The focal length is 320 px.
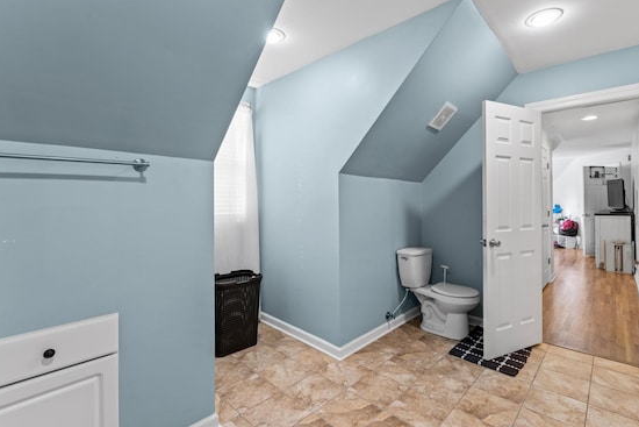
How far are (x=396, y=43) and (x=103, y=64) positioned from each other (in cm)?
168

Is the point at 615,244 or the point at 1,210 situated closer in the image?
the point at 1,210

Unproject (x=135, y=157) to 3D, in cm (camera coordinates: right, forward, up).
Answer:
(-82, 147, 25)

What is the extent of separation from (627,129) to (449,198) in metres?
3.63

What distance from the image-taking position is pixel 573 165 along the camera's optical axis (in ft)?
24.8

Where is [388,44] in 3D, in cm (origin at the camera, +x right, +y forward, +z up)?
(48, 208, 115)

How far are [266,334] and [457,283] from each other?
6.34 ft

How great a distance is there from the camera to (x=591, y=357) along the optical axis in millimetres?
2325

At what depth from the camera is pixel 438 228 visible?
3.26 m

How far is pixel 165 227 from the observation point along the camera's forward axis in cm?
156

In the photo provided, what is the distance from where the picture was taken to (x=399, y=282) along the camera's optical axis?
3.05 metres

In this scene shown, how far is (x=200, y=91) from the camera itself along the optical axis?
1.40m

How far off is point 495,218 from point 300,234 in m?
1.59

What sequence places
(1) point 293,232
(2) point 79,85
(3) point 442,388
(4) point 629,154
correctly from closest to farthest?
(2) point 79,85 → (3) point 442,388 → (1) point 293,232 → (4) point 629,154

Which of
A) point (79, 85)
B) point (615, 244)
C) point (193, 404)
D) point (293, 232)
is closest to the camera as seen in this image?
point (79, 85)

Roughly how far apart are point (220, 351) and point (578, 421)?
237cm

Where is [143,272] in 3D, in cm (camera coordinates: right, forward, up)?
(-79, 151, -27)

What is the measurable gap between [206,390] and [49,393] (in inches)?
26.3

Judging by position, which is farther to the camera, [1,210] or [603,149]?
[603,149]

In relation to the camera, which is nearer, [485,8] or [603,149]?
[485,8]

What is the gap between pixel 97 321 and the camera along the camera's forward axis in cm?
137

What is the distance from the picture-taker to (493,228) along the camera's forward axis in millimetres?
2312

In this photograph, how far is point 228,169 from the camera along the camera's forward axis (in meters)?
3.01
